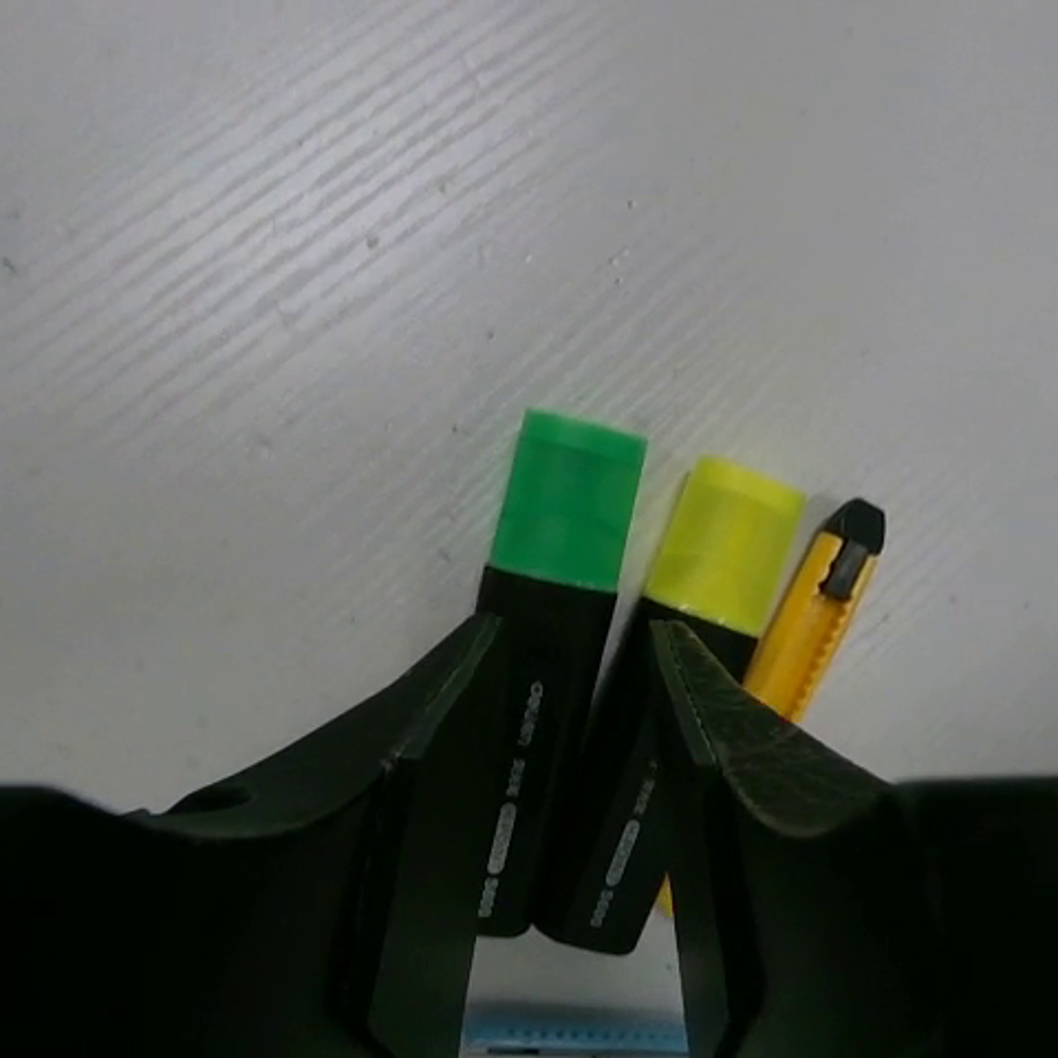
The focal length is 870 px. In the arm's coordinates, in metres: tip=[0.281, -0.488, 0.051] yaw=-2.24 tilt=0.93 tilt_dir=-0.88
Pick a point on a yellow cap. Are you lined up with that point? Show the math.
Yellow cap: pixel (717, 571)
Where the gripper would land if it went straight down: (552, 626)
Error right in the image ≈ 0.034 m
Error up in the image ≈ 0.010 m
Image right, in the arm's axes = (cos(yaw), sin(yaw)) = (cos(-2.24), sin(-2.24)) = (-0.620, -0.784)
Image up, in the arm's axes = (-sin(yaw), cos(yaw)) = (0.784, -0.620)
Move = error right × image right + error up × image up = 0.034 × (-0.620, -0.784) + 0.010 × (0.784, -0.620) = (-0.013, -0.033) m
Goal = tip + move = (0.281, -0.488) + (-0.013, -0.033) = (0.268, -0.521) m
Length of the move = √((-0.013)² + (-0.033)²) = 0.035 m
Lined up (within 0.02 m)? 0.035 ≥ 0.02, so no
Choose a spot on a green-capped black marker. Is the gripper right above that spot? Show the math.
Green-capped black marker: pixel (569, 501)
Where the gripper would land if it went straight down: (552, 626)
Error right in the image ≈ 0.003 m
Error up in the image ≈ 0.024 m
Image right, in the arm's axes = (cos(yaw), sin(yaw)) = (cos(-2.24), sin(-2.24)) = (-0.620, -0.784)
Image up, in the arm's axes = (-sin(yaw), cos(yaw)) = (0.784, -0.620)
Move = error right × image right + error up × image up = 0.003 × (-0.620, -0.784) + 0.024 × (0.784, -0.620) = (0.017, -0.017) m
Goal = tip + move = (0.281, -0.488) + (0.017, -0.017) = (0.298, -0.505) m
Length of the move = √(0.017² + (-0.017)²) = 0.024 m
Lined up (within 0.02 m)? 0.024 ≥ 0.02, so no
